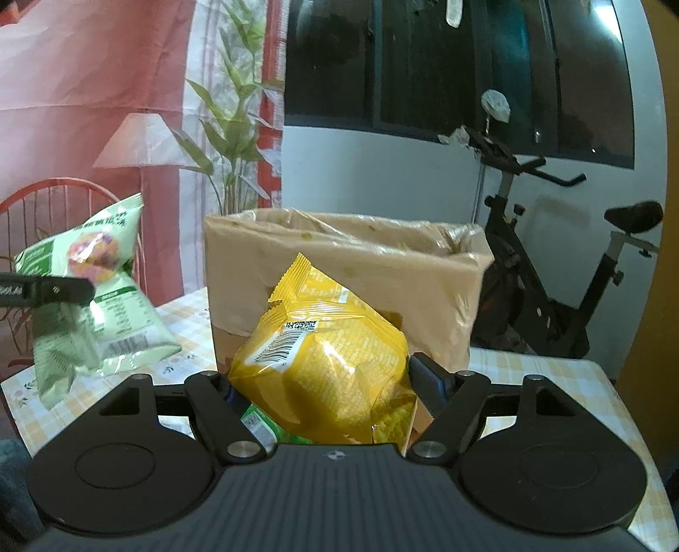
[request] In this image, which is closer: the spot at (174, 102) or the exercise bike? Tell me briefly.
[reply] The spot at (174, 102) is in front.
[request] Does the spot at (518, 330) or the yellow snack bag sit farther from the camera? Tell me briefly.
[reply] The spot at (518, 330) sits farther back.
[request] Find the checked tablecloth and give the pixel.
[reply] (581, 383)
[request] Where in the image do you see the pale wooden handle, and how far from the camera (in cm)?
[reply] I don't see any pale wooden handle in this image.
